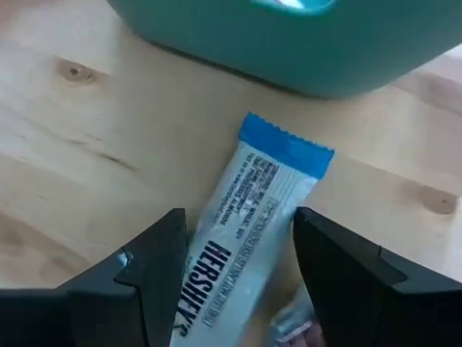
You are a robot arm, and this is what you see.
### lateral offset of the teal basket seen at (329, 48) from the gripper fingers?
18mm right

